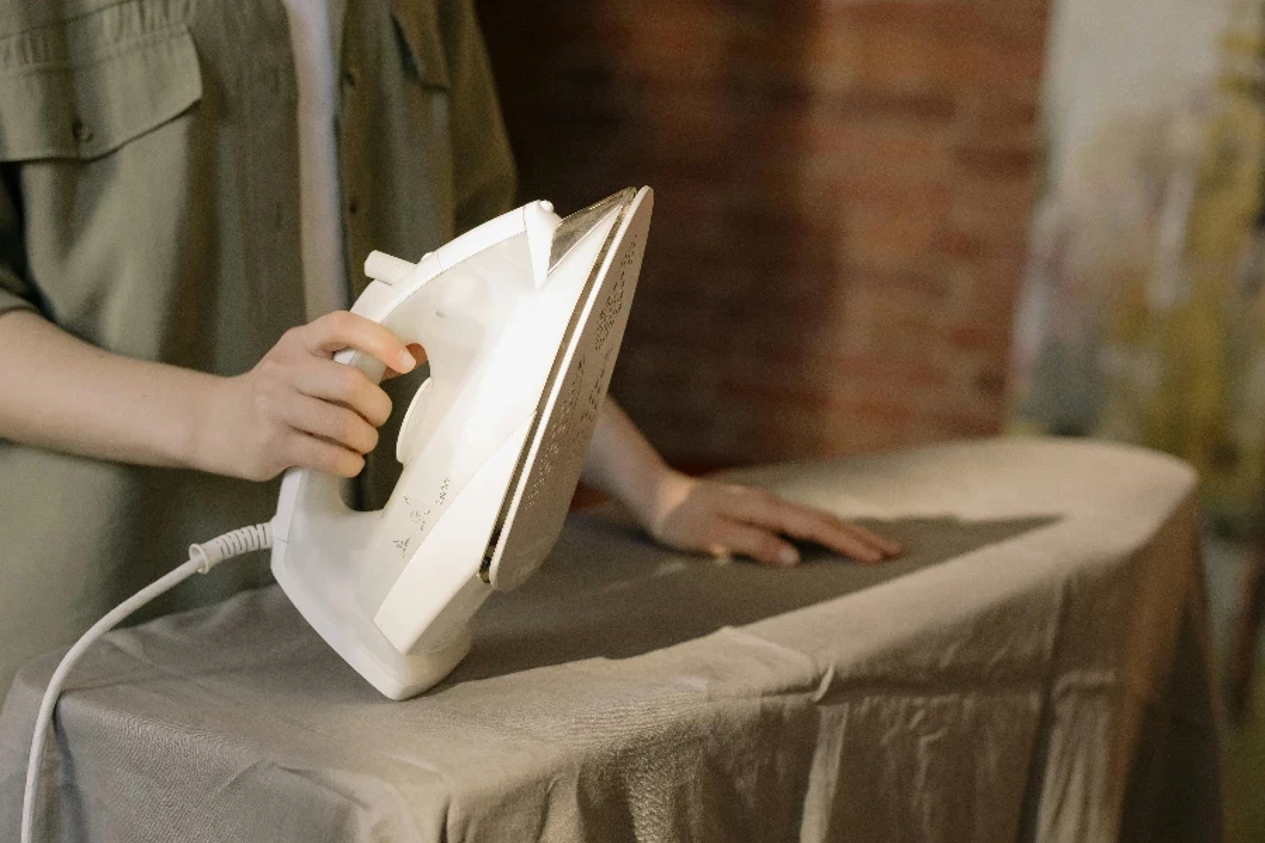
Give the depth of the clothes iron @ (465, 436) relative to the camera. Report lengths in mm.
About 960 millimetres.

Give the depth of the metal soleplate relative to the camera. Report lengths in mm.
About 953 millimetres.

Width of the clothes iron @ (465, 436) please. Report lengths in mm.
About 128 millimetres.

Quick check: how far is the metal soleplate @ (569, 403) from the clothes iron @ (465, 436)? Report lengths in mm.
About 53 millimetres.

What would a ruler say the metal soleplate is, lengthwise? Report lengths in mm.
About 203 millimetres.

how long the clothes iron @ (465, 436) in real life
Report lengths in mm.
About 263 millimetres.

